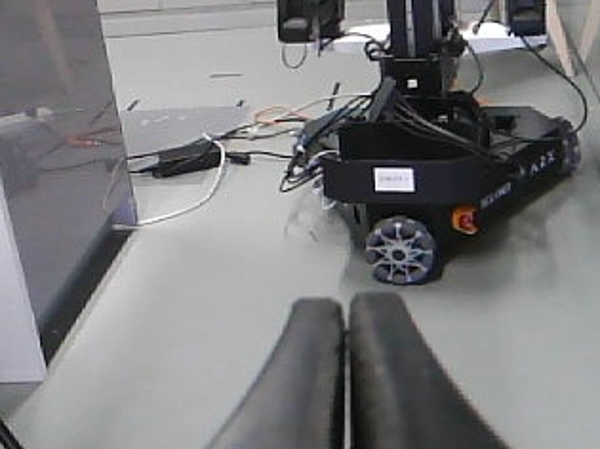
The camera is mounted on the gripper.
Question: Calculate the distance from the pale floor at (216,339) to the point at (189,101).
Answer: approximately 1.55 m

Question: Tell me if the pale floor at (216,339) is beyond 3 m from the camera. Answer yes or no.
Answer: no

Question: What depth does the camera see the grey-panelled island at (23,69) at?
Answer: approximately 1.78 m

